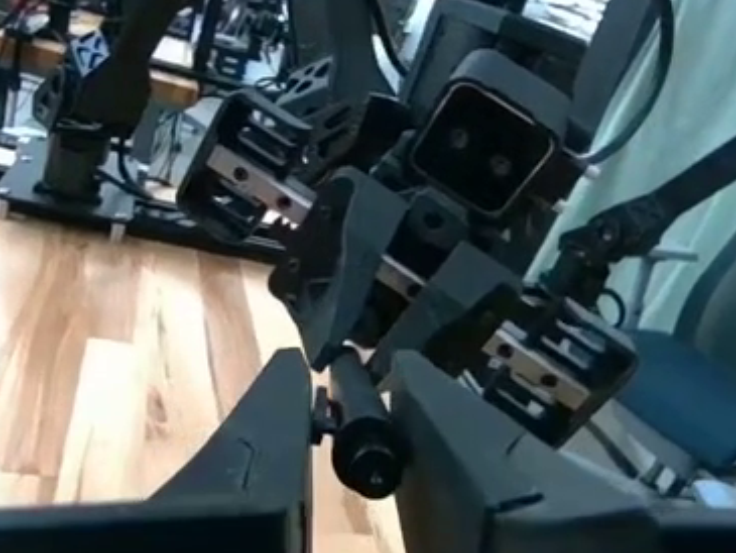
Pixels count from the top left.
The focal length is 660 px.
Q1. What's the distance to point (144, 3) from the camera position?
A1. The camera is 51.9 cm from point (144, 3).

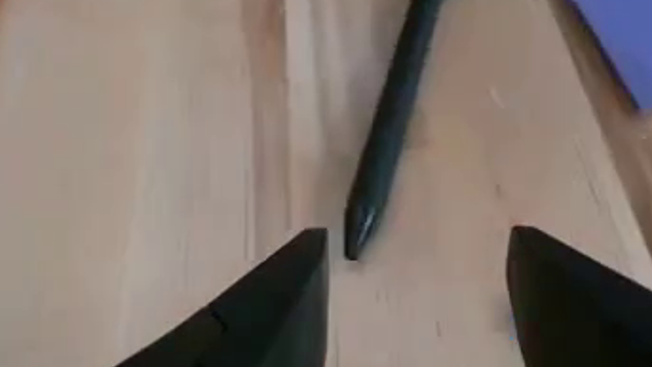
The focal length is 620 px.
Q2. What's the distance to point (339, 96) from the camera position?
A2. The camera is 18.6 cm from point (339, 96).

